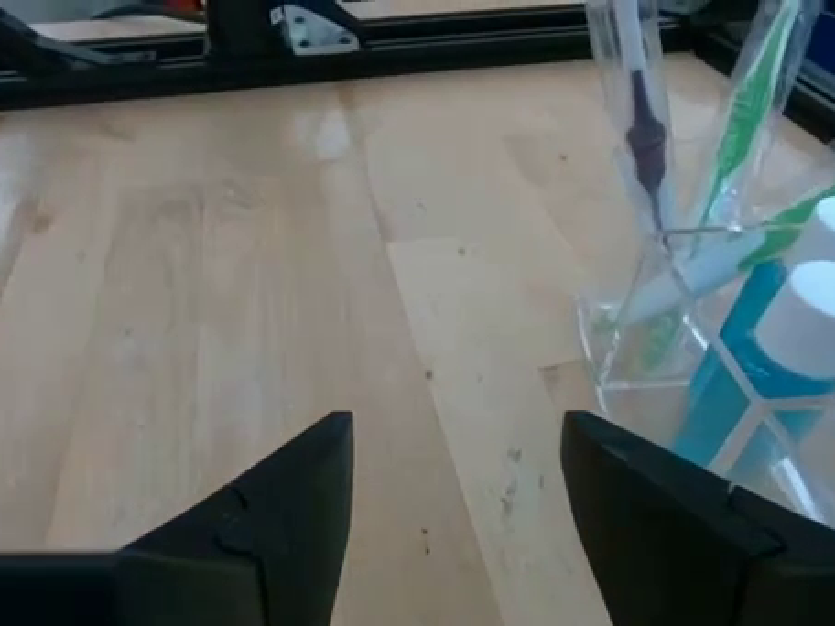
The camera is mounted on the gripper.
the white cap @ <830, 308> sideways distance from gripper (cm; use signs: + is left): -8.8
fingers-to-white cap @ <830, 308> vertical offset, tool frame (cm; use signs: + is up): 1.4
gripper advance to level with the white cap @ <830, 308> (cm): 3.2
